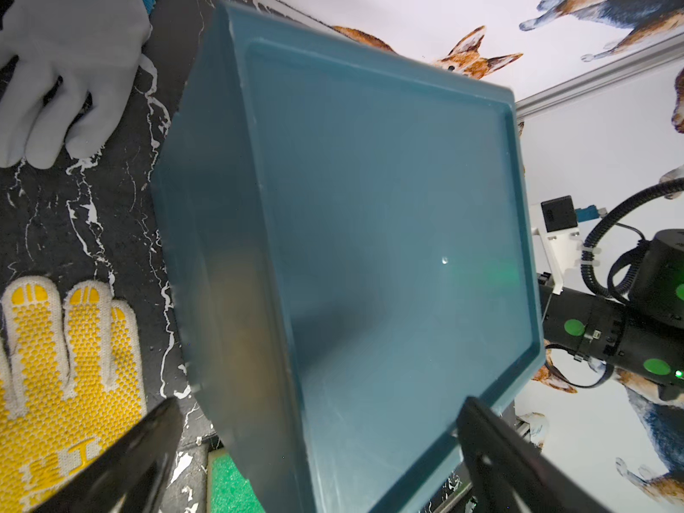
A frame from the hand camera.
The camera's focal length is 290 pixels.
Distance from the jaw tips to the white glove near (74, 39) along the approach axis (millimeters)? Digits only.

199

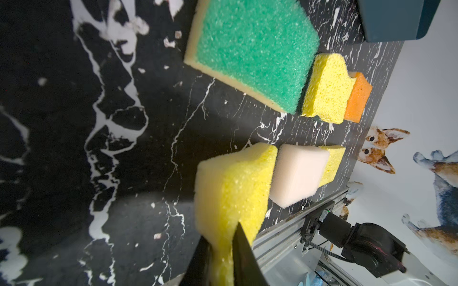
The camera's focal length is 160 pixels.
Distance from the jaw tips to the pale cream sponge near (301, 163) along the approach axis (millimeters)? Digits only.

102

